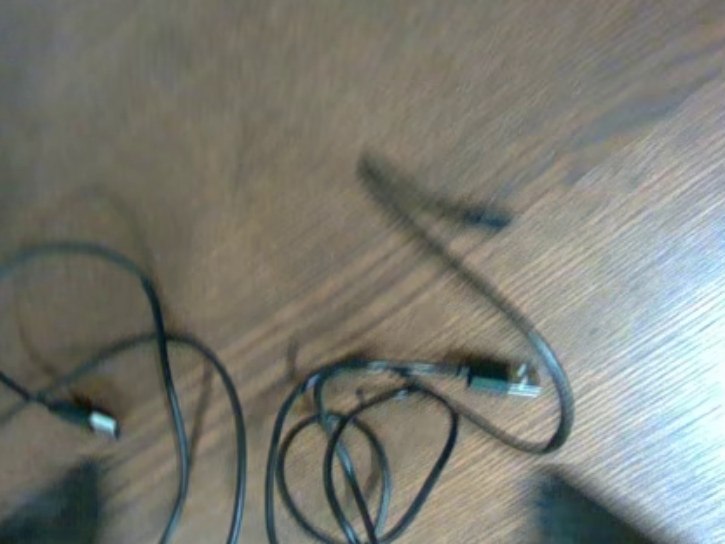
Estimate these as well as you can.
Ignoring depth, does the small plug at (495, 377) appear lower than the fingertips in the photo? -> no
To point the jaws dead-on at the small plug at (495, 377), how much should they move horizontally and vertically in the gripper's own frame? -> 7.0 cm to the right, 6.3 cm down
